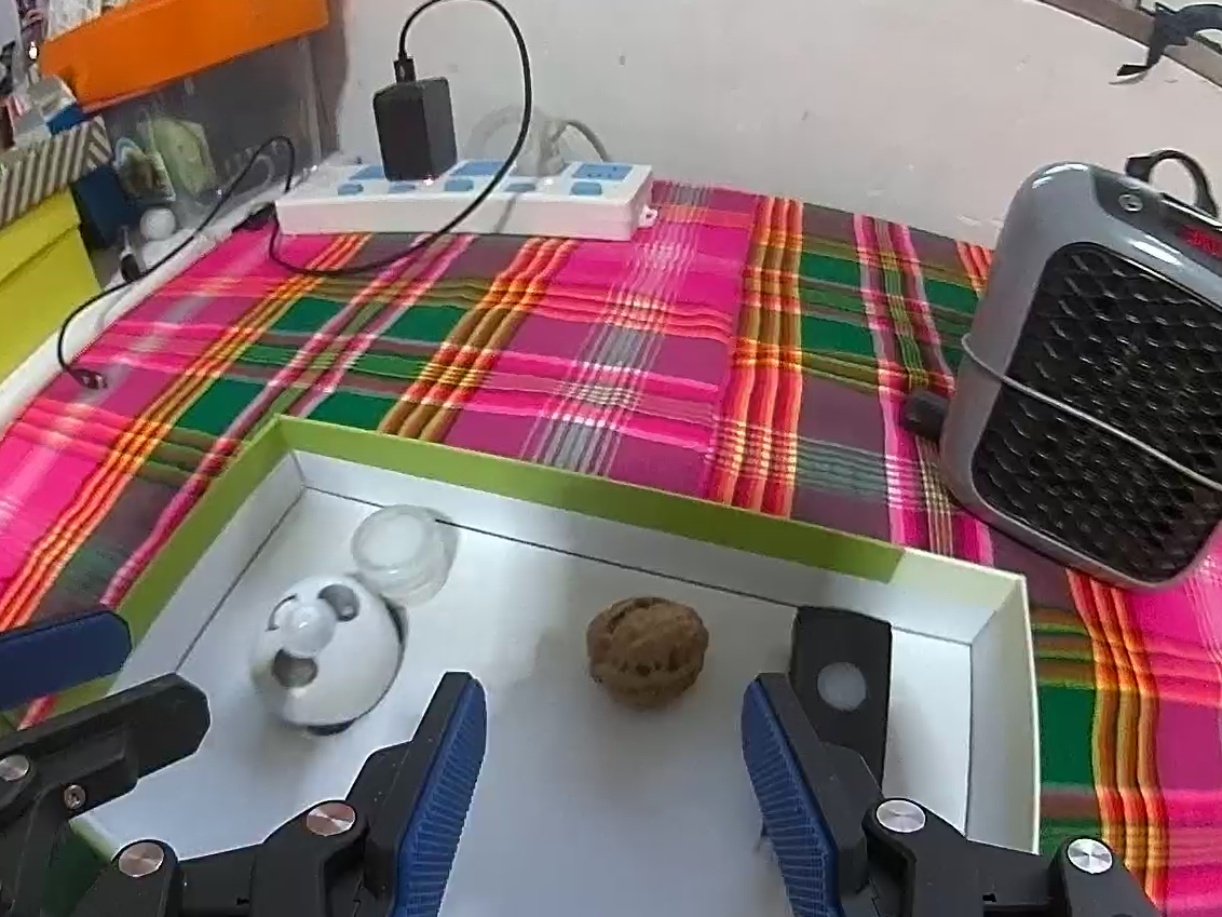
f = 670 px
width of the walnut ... 3 centimeters
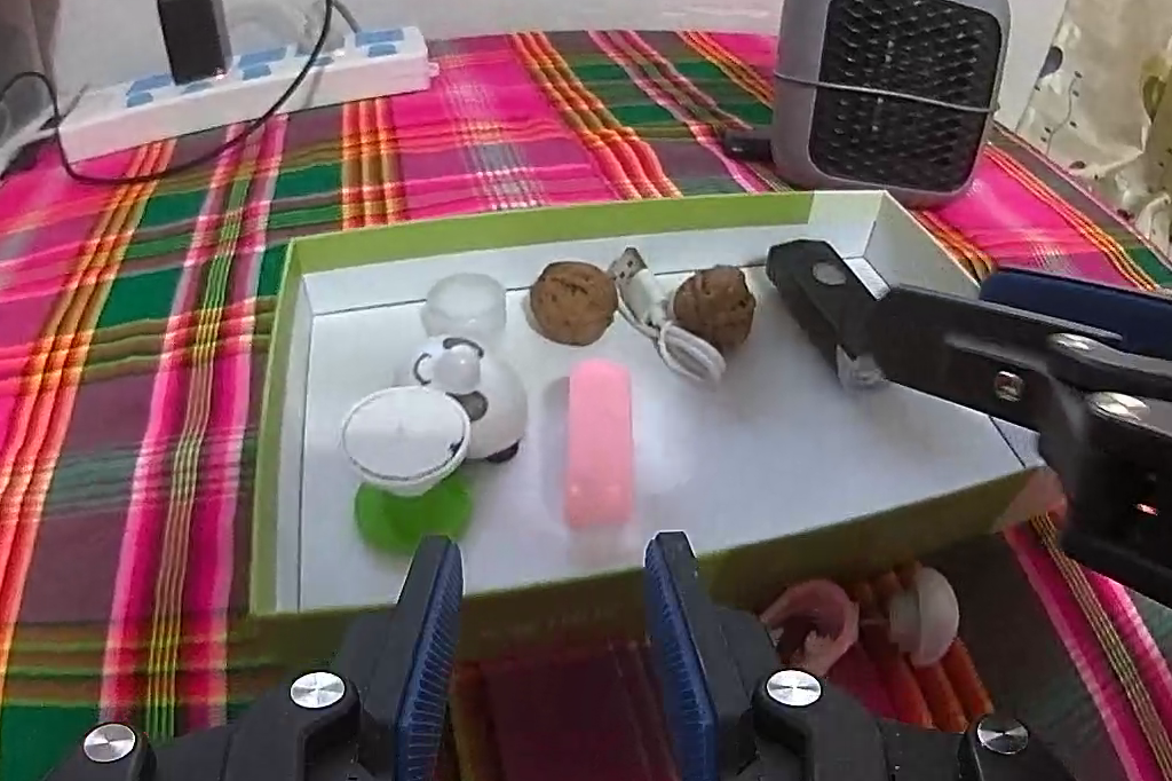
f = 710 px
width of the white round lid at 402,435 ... 3 centimeters
